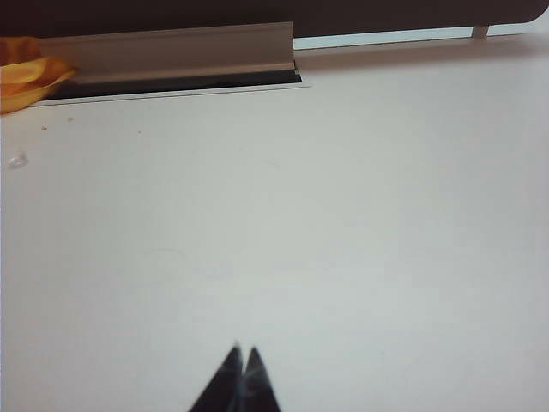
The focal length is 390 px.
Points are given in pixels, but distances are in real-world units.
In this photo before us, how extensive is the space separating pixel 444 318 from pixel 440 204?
0.112 m

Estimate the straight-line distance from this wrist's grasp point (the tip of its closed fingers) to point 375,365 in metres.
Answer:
0.139

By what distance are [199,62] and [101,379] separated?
486mm

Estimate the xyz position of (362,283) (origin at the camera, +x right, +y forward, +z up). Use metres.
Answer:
(0.053, 0.255, -0.050)

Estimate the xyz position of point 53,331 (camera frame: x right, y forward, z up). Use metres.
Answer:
(-0.138, 0.237, -0.075)

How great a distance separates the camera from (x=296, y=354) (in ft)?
0.716

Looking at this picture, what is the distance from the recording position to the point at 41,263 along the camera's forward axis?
282mm

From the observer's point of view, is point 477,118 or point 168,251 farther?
point 477,118

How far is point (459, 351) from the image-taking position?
8.48 inches

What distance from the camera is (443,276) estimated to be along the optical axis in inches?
10.12

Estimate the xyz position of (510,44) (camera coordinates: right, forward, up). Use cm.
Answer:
(36.2, 61.7, 25.7)

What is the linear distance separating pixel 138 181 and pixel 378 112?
27.2 cm

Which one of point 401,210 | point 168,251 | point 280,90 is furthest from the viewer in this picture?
point 280,90

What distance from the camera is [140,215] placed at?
1.057 feet

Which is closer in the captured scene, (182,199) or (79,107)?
(182,199)

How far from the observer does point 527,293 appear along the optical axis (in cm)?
24.3

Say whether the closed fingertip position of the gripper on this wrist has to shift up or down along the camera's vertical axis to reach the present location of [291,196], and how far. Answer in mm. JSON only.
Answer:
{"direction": "up", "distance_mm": 47}

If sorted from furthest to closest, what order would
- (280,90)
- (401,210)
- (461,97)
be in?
1. (280,90)
2. (461,97)
3. (401,210)

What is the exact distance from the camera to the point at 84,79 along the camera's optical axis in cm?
57.5

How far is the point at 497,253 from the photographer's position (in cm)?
27.1

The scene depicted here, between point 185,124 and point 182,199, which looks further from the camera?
point 185,124

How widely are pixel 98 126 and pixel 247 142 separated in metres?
0.183

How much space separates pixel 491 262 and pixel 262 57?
1.480 feet

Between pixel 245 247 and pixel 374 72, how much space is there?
37.3cm

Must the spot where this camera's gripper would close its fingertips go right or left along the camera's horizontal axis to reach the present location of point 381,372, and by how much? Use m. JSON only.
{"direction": "right", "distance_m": 0.062}

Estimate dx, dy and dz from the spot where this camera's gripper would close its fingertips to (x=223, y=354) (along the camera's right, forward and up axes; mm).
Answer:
(-24, 125, -45)

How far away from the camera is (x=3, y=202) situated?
343 mm
